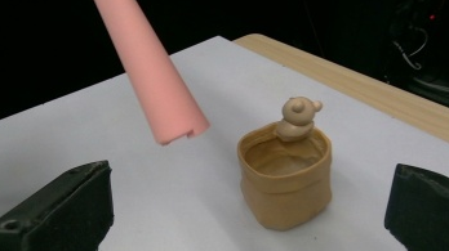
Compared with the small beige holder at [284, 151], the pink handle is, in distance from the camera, closer.
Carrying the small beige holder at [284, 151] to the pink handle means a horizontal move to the left in the frame.
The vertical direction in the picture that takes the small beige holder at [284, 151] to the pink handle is up.
